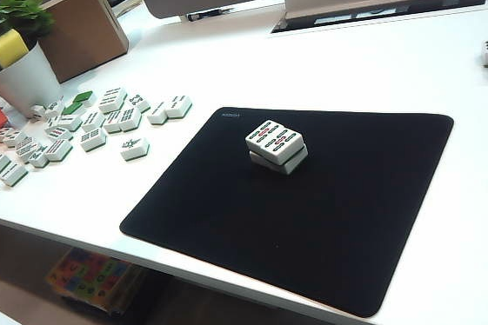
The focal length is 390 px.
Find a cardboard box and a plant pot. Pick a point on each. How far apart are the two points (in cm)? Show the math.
Cardboard box: at (86, 37), depth: about 103.0 cm
Plant pot: at (29, 84), depth: about 93.4 cm
Difference in the image plane: about 18.3 cm
Depth difference = 103.0 - 93.4 = 9.6 cm
Total distance = sqrt(difference in the image plane^2 + depth difference^2) = sqrt(18.3^2 + 9.6^2) = 20.7 cm
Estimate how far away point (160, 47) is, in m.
1.008
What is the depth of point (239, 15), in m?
0.957
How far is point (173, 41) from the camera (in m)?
1.002
